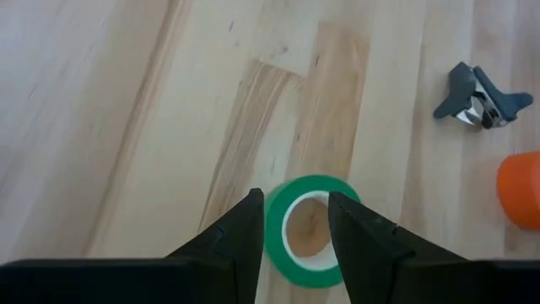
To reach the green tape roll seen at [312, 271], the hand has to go right.
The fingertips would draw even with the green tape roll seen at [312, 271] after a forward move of 0.027 meters.
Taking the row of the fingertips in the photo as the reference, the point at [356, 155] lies above it.
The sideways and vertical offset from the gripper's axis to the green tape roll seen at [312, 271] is 0.013 meters to the right and 0.060 meters down.
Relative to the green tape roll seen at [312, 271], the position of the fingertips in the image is higher.
